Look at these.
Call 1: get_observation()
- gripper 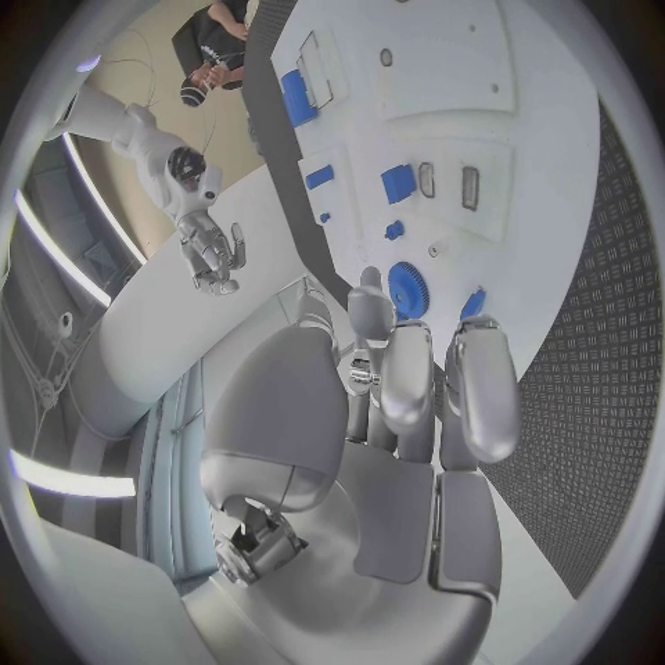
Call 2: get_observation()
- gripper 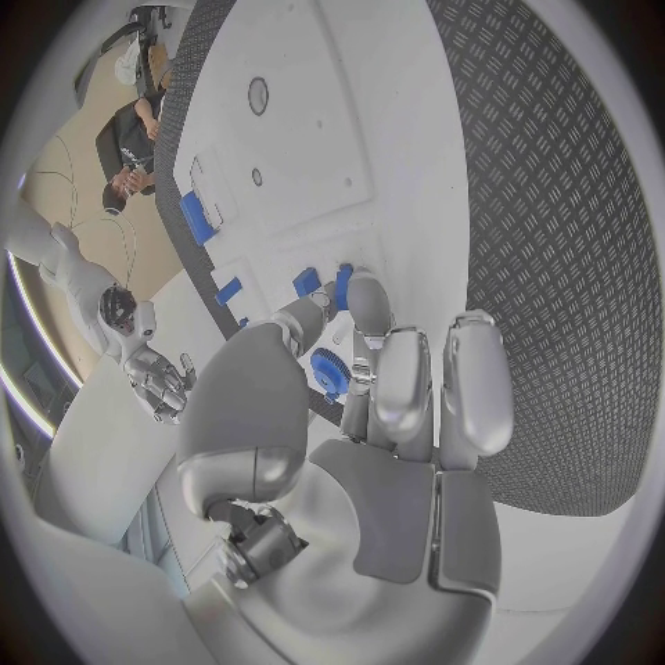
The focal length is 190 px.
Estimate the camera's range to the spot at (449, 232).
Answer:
0.08 m
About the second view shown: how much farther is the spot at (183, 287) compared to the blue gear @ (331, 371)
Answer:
1.05 m
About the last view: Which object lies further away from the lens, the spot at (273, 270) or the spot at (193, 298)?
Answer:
the spot at (193, 298)
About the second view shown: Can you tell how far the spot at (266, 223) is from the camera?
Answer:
0.14 m
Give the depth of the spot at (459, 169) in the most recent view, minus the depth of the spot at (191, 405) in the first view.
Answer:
-1.73 m
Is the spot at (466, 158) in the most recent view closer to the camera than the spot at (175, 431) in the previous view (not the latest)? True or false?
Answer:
true
